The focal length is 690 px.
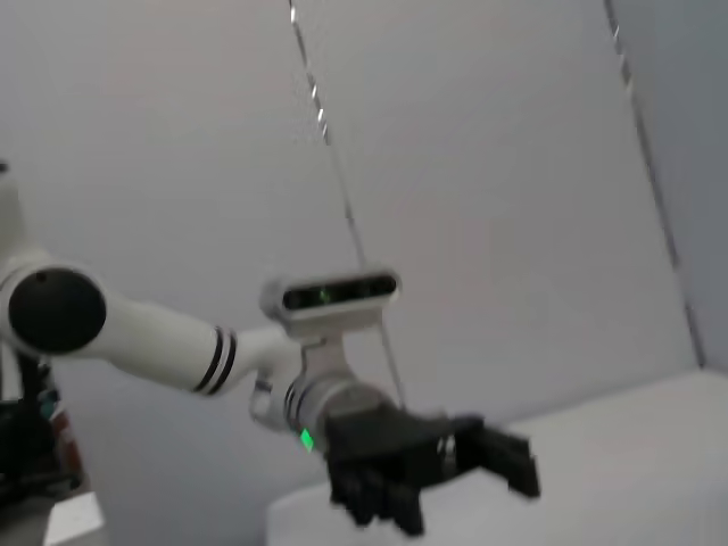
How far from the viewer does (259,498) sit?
868mm

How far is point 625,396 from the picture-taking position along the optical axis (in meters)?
0.894

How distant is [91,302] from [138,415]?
0.420 meters

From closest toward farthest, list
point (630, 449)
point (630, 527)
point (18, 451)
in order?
point (630, 527) → point (630, 449) → point (18, 451)

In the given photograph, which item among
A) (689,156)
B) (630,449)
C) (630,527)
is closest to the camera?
(630,527)

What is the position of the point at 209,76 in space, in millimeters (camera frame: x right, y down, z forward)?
(-198, -241, 846)

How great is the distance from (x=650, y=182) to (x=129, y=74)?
67.7 centimetres

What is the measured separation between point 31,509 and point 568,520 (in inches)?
146.32

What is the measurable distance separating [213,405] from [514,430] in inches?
14.93

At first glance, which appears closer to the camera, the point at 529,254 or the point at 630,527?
the point at 630,527

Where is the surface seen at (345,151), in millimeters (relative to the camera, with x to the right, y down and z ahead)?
(-34, -156, 876)

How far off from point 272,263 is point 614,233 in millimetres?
453

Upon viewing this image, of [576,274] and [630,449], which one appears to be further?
[576,274]

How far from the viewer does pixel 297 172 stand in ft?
2.835

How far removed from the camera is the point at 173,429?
853mm

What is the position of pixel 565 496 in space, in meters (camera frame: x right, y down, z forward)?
(0.182, 0.209, 0.652)

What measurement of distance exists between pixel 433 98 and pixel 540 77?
0.143 metres

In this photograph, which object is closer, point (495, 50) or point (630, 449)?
point (630, 449)

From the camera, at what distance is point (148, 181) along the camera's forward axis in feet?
2.746

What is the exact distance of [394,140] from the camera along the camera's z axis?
88.2cm

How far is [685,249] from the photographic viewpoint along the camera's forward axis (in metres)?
0.901

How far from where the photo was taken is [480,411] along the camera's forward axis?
910mm

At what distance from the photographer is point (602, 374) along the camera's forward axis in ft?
3.037
